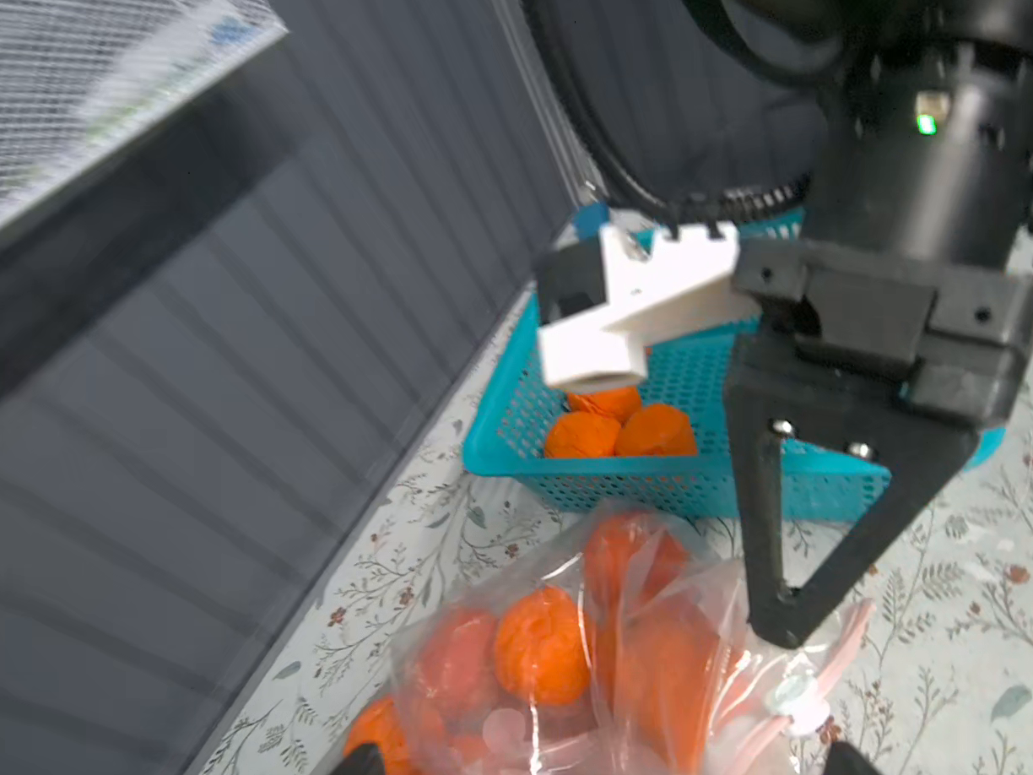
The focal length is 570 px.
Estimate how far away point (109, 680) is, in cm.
46.0
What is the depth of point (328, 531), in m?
0.610
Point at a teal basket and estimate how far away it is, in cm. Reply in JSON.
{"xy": [613, 475], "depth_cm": 37.4}
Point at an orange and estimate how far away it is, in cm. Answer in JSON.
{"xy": [658, 433], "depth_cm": 42.6}
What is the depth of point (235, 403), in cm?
51.9
